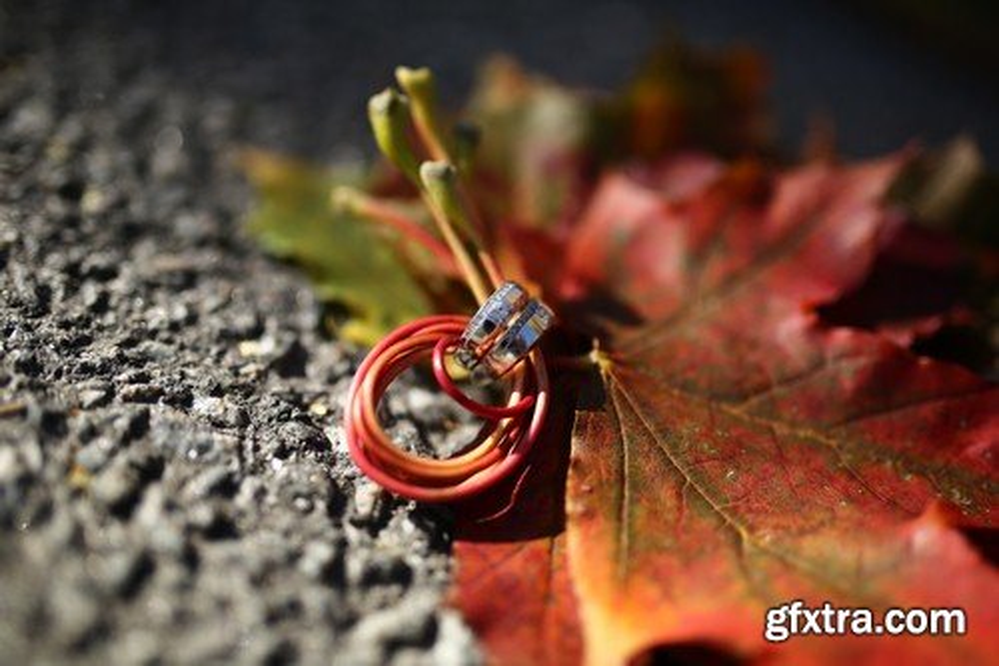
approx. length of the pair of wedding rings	0.019 m
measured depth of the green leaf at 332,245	0.341 m
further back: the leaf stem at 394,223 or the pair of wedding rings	the leaf stem
